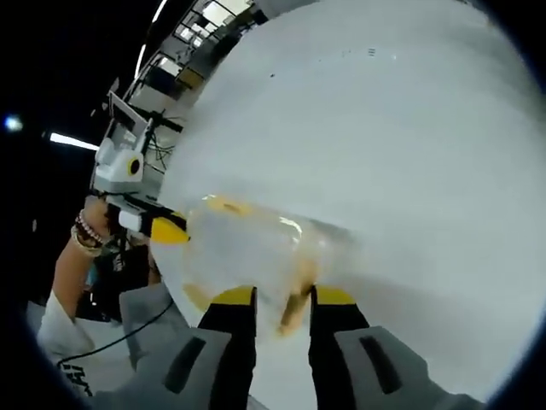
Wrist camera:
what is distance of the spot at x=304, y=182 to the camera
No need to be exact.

About 214 millimetres from the camera.

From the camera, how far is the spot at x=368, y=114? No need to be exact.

I'd estimate 178 millimetres.

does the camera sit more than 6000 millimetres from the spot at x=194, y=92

no

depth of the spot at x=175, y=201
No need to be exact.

The depth is 470 millimetres.

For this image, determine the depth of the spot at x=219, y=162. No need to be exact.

It's 347 millimetres away.

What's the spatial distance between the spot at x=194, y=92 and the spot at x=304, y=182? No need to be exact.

Just about 5019 millimetres.

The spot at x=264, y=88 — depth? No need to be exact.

Approximately 324 millimetres.

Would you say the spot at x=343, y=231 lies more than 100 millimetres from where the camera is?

yes

